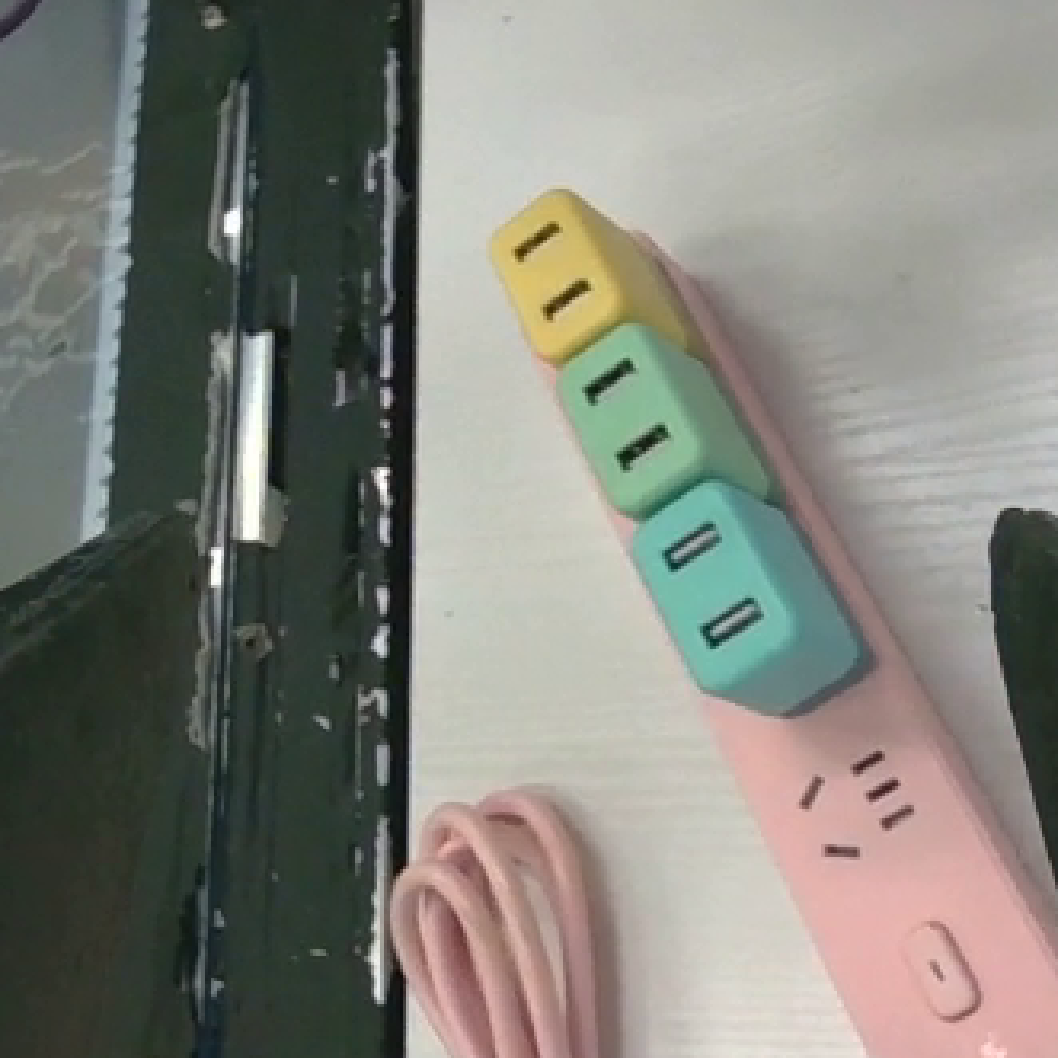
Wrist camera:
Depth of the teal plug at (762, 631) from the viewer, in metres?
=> 0.265 m.
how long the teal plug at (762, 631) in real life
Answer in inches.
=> Looks like 2.0 in.
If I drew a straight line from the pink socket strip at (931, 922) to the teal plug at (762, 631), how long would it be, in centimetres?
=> Roughly 7.3 cm.
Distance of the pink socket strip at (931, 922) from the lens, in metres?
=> Looks like 0.279 m.
